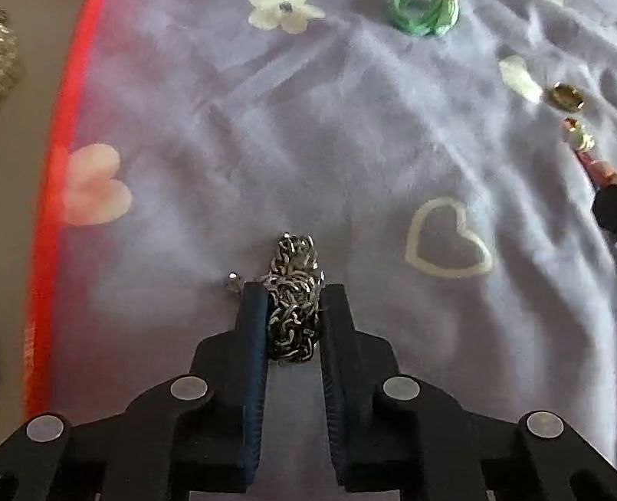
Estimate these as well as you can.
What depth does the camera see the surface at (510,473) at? About 70 mm
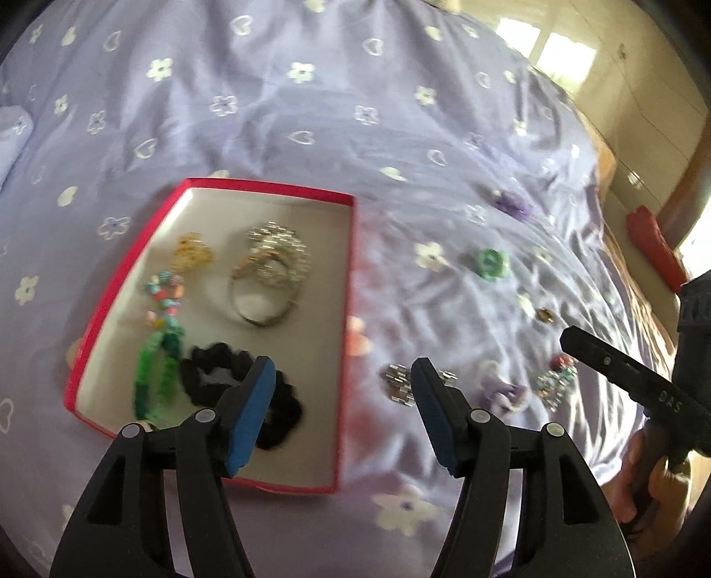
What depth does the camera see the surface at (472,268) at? About 302 mm
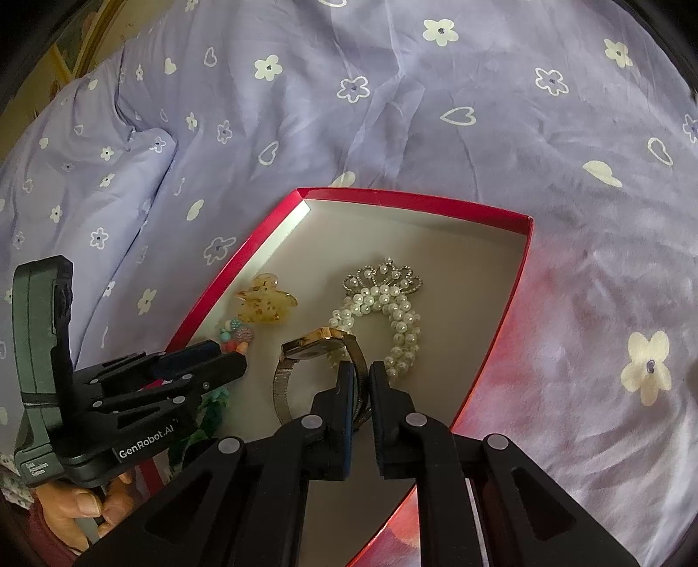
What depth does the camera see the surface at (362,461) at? About 115 mm
